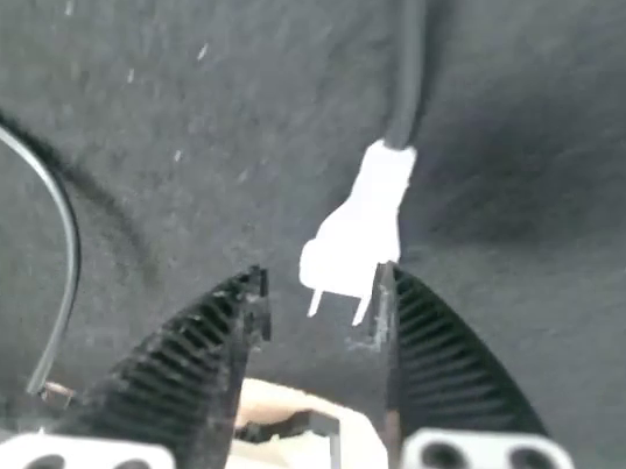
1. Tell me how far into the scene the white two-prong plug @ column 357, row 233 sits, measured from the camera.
13.1 centimeters
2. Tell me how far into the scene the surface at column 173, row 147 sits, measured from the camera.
12.2 centimeters
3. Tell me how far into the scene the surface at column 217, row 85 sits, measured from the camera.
11.0 centimeters
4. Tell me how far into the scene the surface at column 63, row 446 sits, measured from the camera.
7.8 centimeters
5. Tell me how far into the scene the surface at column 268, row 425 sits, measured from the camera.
21.3 centimeters
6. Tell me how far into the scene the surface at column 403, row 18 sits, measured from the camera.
9.7 centimeters
